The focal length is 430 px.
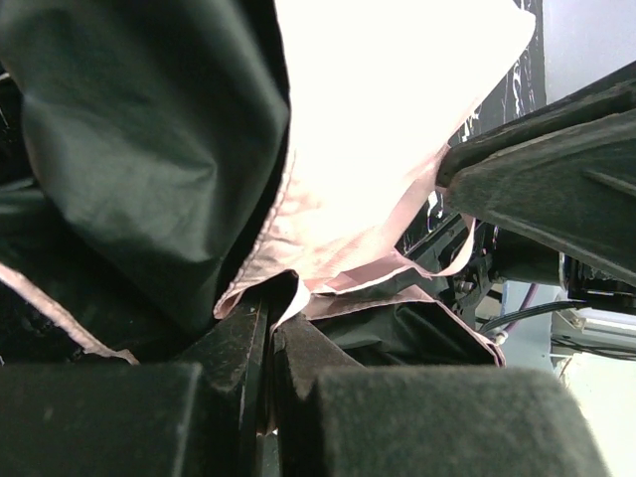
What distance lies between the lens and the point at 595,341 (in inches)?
26.00

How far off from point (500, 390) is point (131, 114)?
0.302 feet

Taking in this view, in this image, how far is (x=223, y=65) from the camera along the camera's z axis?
94 mm

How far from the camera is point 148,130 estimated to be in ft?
0.318

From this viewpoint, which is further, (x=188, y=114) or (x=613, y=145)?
(x=613, y=145)

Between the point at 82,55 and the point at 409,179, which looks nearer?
the point at 82,55

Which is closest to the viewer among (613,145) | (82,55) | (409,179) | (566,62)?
(82,55)

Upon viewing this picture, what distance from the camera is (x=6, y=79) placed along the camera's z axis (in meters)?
0.110

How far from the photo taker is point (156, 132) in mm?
98

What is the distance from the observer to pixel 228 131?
0.101 meters

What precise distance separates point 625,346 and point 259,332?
0.709 metres

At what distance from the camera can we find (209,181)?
104mm

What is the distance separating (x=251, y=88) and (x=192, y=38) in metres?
0.016

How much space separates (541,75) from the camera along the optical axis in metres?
0.551

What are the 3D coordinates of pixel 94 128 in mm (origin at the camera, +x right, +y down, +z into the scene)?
(-50, -25, 92)

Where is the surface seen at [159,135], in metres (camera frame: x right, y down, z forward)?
(-0.037, -0.024, 0.098)

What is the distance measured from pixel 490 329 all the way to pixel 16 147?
1.421ft
